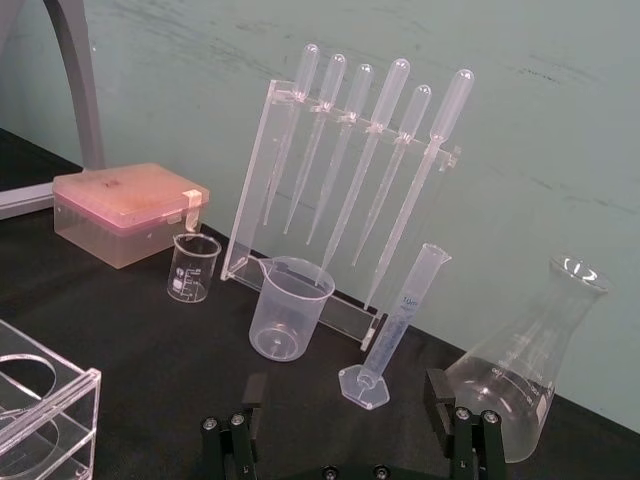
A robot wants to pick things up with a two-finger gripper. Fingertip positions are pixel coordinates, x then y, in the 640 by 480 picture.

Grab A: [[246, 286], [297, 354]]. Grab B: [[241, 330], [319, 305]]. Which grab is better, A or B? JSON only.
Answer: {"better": "A", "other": "slips"}

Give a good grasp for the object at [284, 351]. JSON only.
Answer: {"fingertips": [[247, 301], [321, 337]]}

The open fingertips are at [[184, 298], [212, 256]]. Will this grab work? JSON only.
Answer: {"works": false, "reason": "blocked"}

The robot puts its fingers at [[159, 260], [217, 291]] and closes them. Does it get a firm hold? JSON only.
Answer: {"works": true}

